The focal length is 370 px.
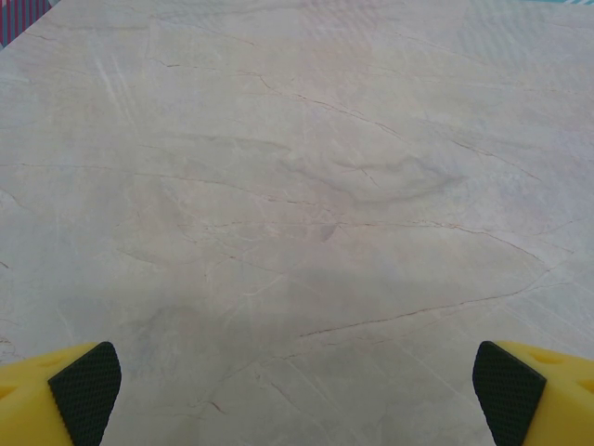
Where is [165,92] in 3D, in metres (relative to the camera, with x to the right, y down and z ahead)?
(-0.083, -0.087, 0.240)

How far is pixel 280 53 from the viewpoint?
270 millimetres

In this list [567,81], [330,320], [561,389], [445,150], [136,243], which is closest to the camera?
[561,389]

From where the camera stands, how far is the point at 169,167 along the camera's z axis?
0.656 ft

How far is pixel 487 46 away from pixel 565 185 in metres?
0.143

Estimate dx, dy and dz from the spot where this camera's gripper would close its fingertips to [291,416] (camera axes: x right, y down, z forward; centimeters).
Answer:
(-0.1, 3.4, 3.7)

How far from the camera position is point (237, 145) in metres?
0.211

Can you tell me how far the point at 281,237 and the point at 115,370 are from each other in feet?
0.318

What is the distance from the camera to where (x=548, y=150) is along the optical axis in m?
0.212

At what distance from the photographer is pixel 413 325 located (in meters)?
0.150

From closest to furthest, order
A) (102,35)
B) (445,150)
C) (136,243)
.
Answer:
(136,243)
(445,150)
(102,35)

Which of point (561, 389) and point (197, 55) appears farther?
point (197, 55)

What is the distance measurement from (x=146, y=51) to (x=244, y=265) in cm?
20.0

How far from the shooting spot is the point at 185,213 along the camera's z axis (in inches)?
7.19

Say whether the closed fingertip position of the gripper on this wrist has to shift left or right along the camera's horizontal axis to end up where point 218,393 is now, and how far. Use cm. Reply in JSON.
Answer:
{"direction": "left", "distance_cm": 2.8}

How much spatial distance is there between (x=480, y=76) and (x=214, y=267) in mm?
227

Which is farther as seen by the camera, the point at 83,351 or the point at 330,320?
the point at 330,320

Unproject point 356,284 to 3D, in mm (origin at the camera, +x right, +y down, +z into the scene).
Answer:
(29, 27, 161)

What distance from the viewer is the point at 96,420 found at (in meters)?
0.085

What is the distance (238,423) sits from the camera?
12.8 cm

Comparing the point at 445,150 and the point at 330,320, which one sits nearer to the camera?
the point at 330,320

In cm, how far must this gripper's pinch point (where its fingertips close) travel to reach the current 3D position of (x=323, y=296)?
6.6

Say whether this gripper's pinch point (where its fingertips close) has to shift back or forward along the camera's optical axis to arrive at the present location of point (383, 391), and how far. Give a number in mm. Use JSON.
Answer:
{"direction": "forward", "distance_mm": 42}

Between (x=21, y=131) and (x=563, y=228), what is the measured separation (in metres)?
0.306

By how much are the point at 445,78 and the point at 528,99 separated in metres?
0.056

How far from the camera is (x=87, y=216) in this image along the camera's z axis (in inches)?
7.13

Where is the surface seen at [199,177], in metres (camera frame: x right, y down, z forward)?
(-0.050, -0.025, 0.196)
